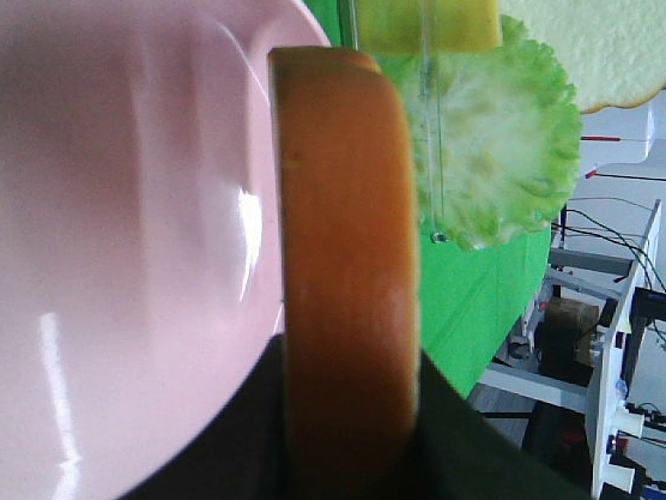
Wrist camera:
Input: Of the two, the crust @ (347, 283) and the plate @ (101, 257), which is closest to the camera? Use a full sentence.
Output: Weighing the crust @ (347, 283) against the plate @ (101, 257) for camera distance, the nearer is the crust.
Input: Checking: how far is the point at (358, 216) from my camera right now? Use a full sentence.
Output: The distance from the camera to the point at (358, 216) is 2.9 inches.
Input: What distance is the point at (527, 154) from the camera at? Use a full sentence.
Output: Measured from the camera, the point at (527, 154) is 9.7 inches away.
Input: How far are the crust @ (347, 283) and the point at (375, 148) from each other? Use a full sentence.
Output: The distance separating the crust @ (347, 283) and the point at (375, 148) is roughly 0.7 inches.
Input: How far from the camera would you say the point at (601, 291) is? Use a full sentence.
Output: The point at (601, 291) is at a depth of 126.8 inches.
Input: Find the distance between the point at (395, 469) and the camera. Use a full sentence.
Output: The distance between the camera and the point at (395, 469) comes out to 3.1 inches.
